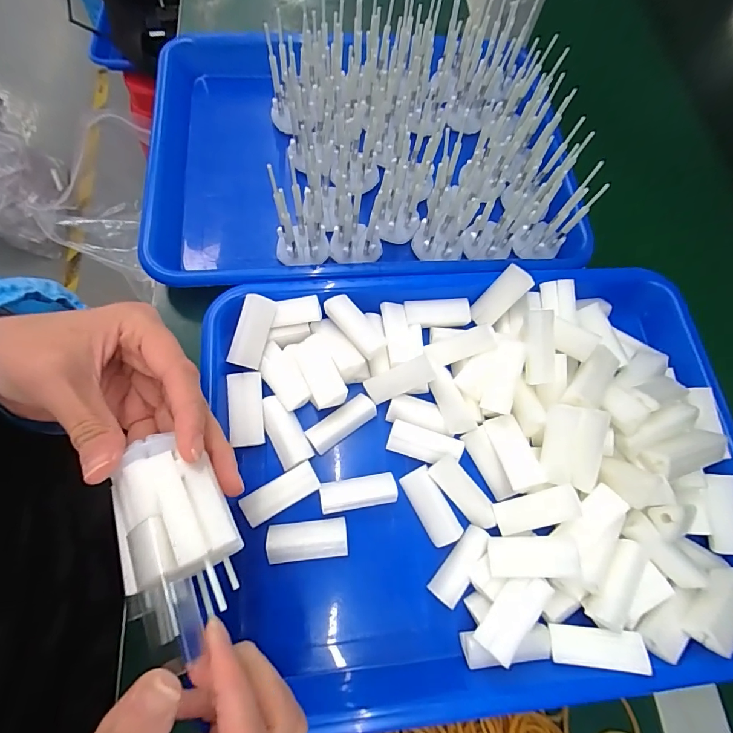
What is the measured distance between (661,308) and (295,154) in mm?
305

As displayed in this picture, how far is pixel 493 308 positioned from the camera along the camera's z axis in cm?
27.7

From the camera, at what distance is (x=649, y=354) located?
0.27m

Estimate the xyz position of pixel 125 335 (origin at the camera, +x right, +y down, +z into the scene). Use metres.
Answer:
(-0.112, -0.014, 0.188)

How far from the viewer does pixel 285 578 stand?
0.763 feet

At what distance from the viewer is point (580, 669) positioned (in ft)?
0.68

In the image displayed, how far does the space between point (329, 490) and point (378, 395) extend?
6.5cm

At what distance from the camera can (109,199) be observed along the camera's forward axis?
744 millimetres

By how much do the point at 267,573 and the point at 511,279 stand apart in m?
0.24

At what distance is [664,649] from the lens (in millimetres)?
212

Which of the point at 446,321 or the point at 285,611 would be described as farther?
the point at 446,321

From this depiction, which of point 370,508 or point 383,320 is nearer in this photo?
point 370,508

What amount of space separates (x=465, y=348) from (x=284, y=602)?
0.19 meters

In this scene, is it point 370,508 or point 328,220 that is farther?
point 328,220

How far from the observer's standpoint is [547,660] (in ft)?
0.71

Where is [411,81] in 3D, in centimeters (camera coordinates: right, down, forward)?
(3.7, -23.5, 33.2)

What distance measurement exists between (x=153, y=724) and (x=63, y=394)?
12.3cm

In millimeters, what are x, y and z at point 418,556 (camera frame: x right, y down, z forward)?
(31, 114, 242)

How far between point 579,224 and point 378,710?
32.4cm

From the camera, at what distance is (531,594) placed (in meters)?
0.21

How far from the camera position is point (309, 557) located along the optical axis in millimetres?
233
